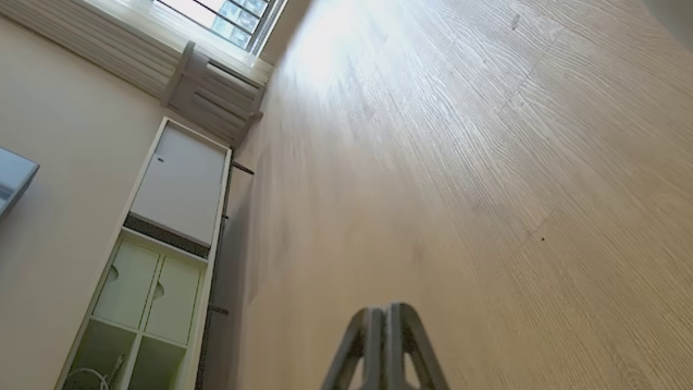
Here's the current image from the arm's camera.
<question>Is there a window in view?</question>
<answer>Yes, part of a window can be seen near the top of the photo.</answer>
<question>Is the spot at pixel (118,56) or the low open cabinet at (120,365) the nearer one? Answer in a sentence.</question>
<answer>The low open cabinet at (120,365) is closer.</answer>
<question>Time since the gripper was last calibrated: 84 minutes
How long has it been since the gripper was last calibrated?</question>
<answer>It has been 84 minutes since the gripper was last calibrated.</answer>
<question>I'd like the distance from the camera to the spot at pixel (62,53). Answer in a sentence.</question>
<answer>I'd estimate 3.5 meters.</answer>
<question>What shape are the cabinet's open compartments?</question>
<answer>The open compartments are rectangular.</answer>
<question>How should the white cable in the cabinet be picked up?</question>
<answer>Grip it gently and lift it slowly so that it doesn't snag or pull on anything it is connected to.</answer>
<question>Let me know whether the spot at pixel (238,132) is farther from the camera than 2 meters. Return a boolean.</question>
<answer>true</answer>
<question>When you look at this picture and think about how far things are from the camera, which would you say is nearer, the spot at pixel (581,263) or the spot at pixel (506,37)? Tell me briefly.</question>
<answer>Going with the spot at pixel (581,263).</answer>
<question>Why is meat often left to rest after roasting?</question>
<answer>Resting lets the juices settle back into the meat so that fewer run out when it is cut.</answer>
